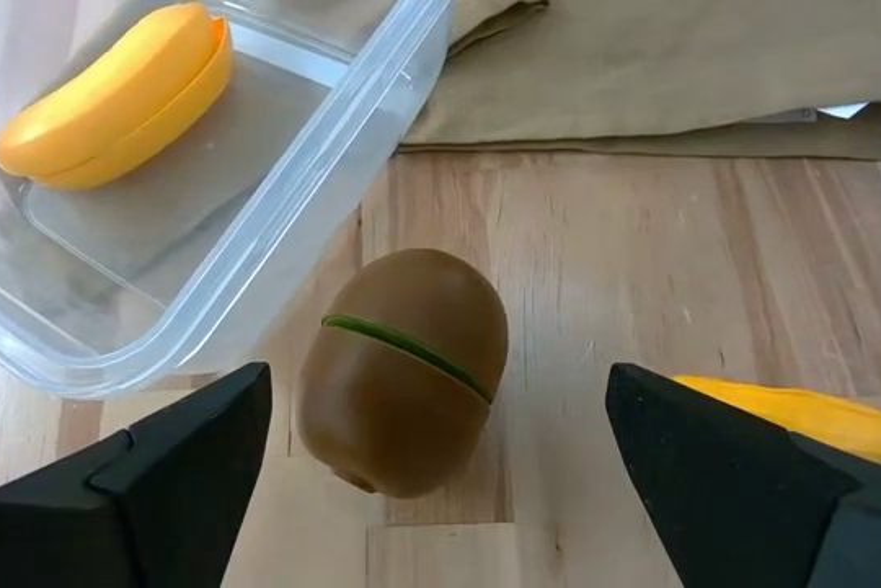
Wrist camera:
Question: Swinging the camera right or left: which one points it more at the yellow banana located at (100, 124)?
Answer: left

Question: Suppose the camera were aimed squarely at the yellow banana. Which way, left or right, should it pan to center the brown kiwi-like ball?
Answer: right

